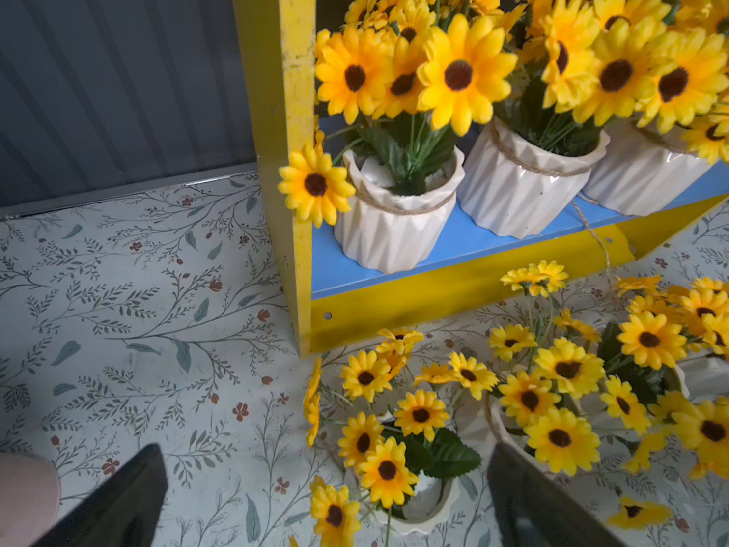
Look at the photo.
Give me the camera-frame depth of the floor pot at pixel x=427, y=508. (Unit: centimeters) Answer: The depth of the floor pot at pixel x=427, y=508 is 27.0 centimeters.
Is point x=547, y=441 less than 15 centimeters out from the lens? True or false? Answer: false
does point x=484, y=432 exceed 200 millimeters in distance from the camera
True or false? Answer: true
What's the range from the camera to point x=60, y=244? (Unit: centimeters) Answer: The distance between the lens and point x=60, y=244 is 39.0 centimeters.
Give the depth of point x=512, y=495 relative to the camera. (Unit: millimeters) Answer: The range from the camera to point x=512, y=495 is 88 millimeters.
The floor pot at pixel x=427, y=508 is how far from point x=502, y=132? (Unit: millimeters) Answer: As the crow flies, point x=502, y=132 to the floor pot at pixel x=427, y=508 is 280 millimeters.
